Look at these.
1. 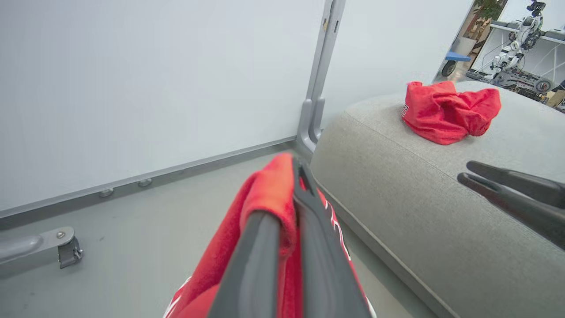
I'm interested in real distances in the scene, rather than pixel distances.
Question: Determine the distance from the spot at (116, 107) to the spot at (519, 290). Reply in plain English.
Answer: As the crow flies, the spot at (116, 107) to the spot at (519, 290) is 81.9cm.

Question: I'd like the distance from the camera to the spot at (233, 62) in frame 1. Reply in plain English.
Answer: From where the picture was taken, the spot at (233, 62) in frame 1 is about 56.7cm away.

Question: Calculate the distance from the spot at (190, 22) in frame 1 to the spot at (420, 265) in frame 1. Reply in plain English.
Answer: The distance from the spot at (190, 22) in frame 1 to the spot at (420, 265) in frame 1 is 70.0cm.

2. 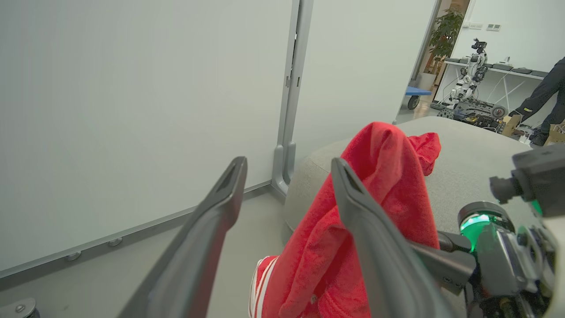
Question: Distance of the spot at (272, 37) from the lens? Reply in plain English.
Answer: Measured from the camera, the spot at (272, 37) is 64.8cm away.

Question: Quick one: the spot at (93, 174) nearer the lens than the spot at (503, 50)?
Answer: Yep

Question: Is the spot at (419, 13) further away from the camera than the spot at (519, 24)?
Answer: Nope

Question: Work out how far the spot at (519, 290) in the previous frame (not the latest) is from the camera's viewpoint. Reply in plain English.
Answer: The camera depth at the spot at (519, 290) in the previous frame (not the latest) is 30.8cm.

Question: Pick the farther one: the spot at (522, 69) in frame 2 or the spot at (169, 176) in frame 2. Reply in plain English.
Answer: Of the spot at (522, 69) in frame 2 and the spot at (169, 176) in frame 2, the one sitting further away is the spot at (522, 69) in frame 2.

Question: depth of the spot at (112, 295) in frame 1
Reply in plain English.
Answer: The distance from the camera to the spot at (112, 295) in frame 1 comes out to 42.1cm.

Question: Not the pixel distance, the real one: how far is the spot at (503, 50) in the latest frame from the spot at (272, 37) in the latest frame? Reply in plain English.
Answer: The spot at (272, 37) in the latest frame lies at a distance from the spot at (503, 50) in the latest frame of about 334.5cm.

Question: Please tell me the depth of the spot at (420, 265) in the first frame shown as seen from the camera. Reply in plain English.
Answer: The spot at (420, 265) in the first frame shown has a depth from the camera of 42.3cm.

